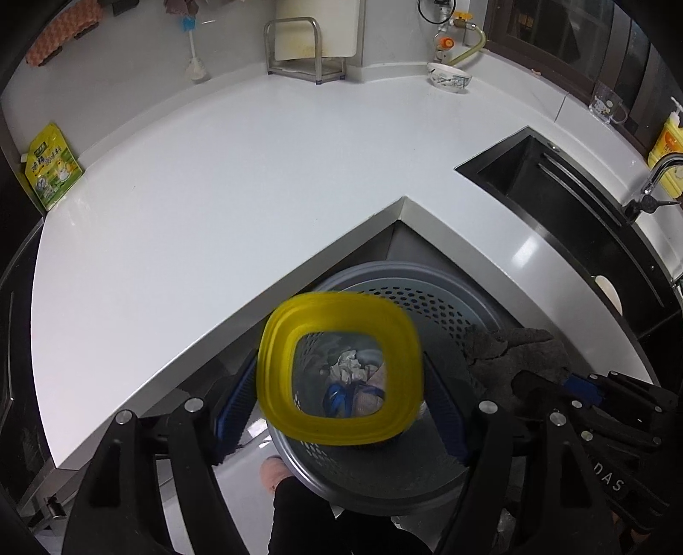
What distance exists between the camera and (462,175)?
27.4cm

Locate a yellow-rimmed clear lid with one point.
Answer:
(278, 376)

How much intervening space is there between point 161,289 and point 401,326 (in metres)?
0.197

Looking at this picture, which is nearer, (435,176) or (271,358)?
(271,358)

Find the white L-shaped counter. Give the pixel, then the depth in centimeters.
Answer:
(235, 192), 24.6 centimeters

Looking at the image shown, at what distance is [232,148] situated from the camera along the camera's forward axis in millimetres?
294

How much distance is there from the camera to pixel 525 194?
0.505 m

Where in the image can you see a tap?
[653, 184]

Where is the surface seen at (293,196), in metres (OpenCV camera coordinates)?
(-0.048, -0.087, 0.241)

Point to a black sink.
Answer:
(555, 201)

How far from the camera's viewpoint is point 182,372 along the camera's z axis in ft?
0.564

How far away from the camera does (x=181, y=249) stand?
20.8 cm

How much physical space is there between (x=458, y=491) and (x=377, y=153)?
375mm

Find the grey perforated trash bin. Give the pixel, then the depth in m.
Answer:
[427,299], 0.308 m

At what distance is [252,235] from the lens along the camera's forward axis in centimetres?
21.6

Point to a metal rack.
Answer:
(299, 56)

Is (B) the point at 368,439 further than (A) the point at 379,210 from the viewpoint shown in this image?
No

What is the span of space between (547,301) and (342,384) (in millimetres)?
337

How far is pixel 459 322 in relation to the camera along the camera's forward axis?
30.1 cm

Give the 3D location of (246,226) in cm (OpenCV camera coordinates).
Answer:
(-8.6, -5.4, 22.2)

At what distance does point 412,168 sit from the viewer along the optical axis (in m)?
0.273

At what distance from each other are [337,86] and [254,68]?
0.269 meters
